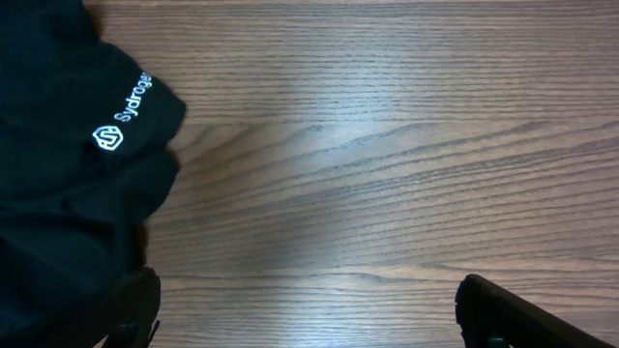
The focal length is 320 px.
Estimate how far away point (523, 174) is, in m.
0.263
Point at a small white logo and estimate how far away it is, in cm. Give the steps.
Pixel: (108, 134)
Edges: (97, 144), (120, 130)
Apparent span = √((120 - 97)² + (144 - 130)²) = 27 px
Actual span ≈ 1.7 cm
Depth = focal length × actual span / apparent span = 320 × 1.7 / 27 = 20.1 cm
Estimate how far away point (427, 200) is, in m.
0.262
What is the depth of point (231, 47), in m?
0.239
